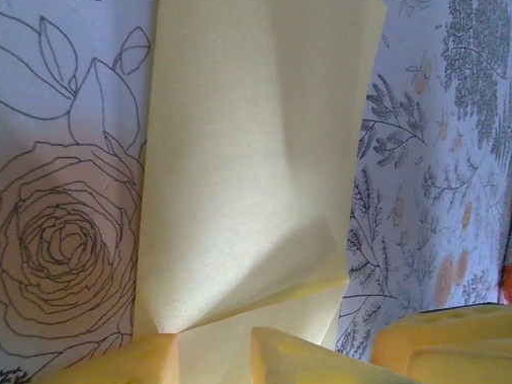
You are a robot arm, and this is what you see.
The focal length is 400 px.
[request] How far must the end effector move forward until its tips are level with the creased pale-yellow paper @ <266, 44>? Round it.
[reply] Something like 0.04 metres.
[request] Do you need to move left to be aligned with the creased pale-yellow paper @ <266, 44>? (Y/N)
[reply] N
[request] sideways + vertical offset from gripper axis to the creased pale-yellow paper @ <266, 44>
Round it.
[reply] Move the gripper 0.01 metres to the right and 0.06 metres up.
